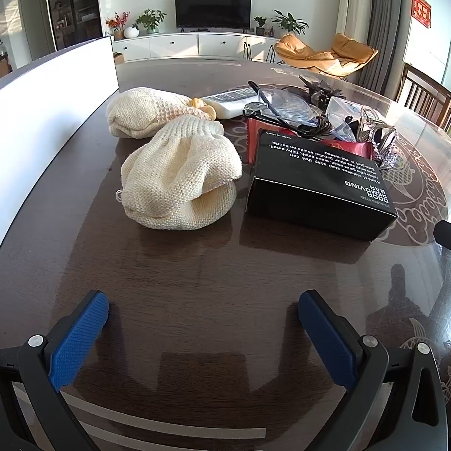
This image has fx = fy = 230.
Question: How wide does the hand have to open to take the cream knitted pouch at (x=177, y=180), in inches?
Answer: 2.8 in wide.

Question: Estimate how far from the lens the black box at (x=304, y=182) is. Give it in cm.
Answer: About 11.9 cm.

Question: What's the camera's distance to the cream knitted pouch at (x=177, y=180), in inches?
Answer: Maybe 4.5 in.

